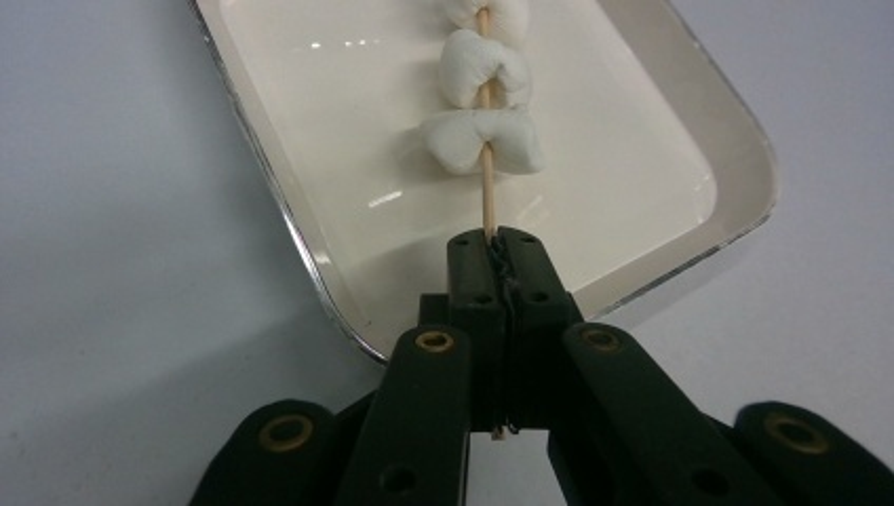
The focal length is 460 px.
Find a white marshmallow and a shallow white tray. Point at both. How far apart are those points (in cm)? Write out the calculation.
White marshmallow: at (458, 131), depth ≈ 10.0 cm
Shallow white tray: at (656, 186), depth ≈ 15.2 cm
Gap across the image ≈ 6.8 cm
Depth gap = 15.2 - 10.0 = 5.2 cm
Total distance = √(gap across the image² + depth gap²) = √(6.8² + 5.2²) = 8.6 cm
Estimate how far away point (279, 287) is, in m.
0.111
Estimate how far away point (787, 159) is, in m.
0.178
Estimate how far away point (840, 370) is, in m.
0.148
